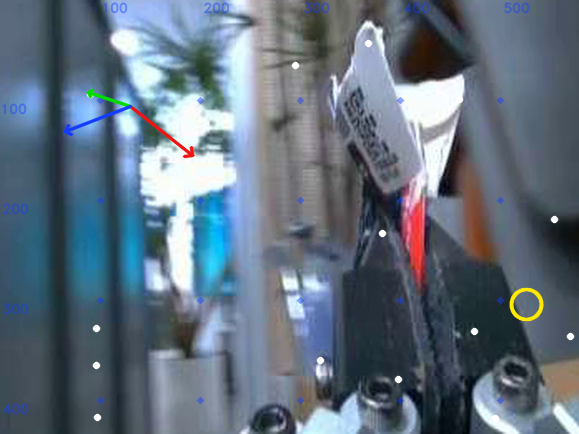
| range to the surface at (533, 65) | 34.1 inches |
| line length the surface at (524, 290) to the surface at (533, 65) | 11.0 inches |
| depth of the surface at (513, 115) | 33.5 inches |
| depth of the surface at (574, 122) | 33.1 inches |
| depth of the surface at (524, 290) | 33.2 inches |
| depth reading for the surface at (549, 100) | 33.5 inches |
